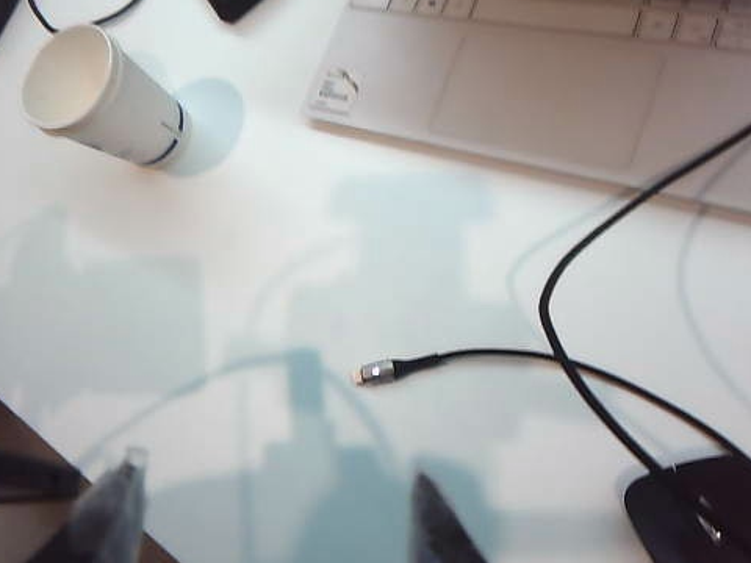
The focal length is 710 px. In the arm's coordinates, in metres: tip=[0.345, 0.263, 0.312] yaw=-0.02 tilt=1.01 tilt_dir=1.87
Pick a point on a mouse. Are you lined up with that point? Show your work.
Mouse: at (682, 545)
Spot straight below the gripper: (597, 492)
Gap right in the picture: about 0.034 m
Gap up in the picture: about -0.019 m
Picture right, in the arm's axes = (cos(yaw), sin(yaw)) = (cos(-0.02), sin(-0.02)) = (1.000, -0.020)
Picture up, in the arm's axes = (-sin(yaw), cos(yaw)) = (0.020, 1.000)
Move = gap right * picture right + gap up * picture up = 0.034 * (1.000, -0.020) + (-0.019) * (0.020, 1.000) = (0.034, -0.020) m
Goal = tip + move = (0.345, 0.263) + (0.034, -0.020) = (0.379, 0.243) m
Length of the move = sqrt(0.034^2 + (-0.020)^2) = 0.039 m
Lined up (within 0.02 m)? 0.039 >= 0.02, so no
